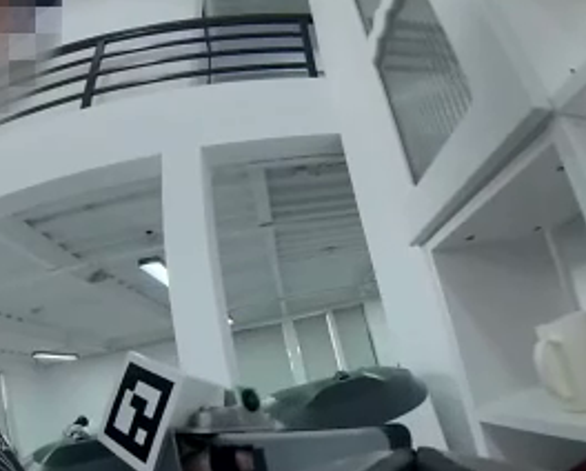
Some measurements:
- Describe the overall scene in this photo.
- The tilted view looks up through a bright, mostly white indoor space with an upper level edged by a dark railing and ceiling lights visible through wide openings. On the right is a white shelving unit with a pale, handled vessel on a shelf and a ribbed glass panel above. Along the bottom are a black-and-white square marker and some dark green and grey objects.
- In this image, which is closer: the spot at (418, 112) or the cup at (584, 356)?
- the cup at (584, 356)
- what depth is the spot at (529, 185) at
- ~0.27 m
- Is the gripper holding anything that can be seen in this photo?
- No held object can be clearly seen in this view.
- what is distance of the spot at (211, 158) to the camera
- ~1.97 m
